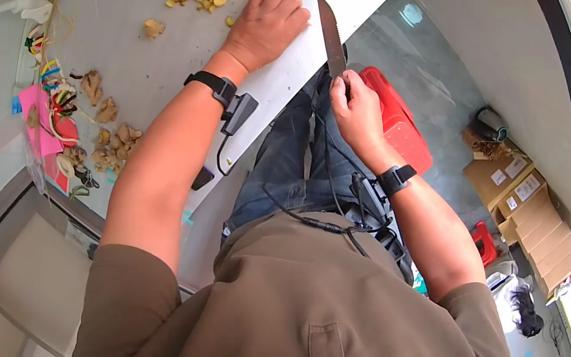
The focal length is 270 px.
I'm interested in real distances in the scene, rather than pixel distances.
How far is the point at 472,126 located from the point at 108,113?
70.27 inches

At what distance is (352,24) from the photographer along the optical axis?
1.218 ft

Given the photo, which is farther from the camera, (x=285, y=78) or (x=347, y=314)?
(x=285, y=78)

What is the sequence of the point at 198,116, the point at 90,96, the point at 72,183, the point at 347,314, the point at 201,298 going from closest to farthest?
the point at 347,314, the point at 201,298, the point at 198,116, the point at 90,96, the point at 72,183

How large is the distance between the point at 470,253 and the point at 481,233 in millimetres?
2066

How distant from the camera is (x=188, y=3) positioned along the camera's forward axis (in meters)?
0.355

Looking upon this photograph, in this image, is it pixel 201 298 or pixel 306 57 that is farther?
pixel 306 57

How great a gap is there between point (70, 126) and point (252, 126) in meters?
0.493

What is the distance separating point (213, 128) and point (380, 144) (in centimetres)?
24.8

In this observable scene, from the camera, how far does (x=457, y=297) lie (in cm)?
25.2

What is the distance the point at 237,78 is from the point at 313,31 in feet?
0.494

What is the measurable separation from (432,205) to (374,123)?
152mm

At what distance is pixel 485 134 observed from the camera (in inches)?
46.42

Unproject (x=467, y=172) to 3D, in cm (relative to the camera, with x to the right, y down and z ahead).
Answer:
(124.9, -1.4, 150.4)

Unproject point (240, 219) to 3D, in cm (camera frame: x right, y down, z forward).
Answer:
(-9.9, 9.0, 57.3)

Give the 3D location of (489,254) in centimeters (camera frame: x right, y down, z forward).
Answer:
(176.6, 70.1, 172.0)

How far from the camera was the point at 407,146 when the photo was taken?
904 millimetres

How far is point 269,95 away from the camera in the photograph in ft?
1.511

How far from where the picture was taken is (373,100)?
0.374m

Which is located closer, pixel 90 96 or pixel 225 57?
pixel 225 57

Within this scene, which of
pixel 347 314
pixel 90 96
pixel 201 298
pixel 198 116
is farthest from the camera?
pixel 90 96

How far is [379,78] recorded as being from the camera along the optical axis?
112.8cm

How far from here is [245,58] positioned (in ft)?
1.180
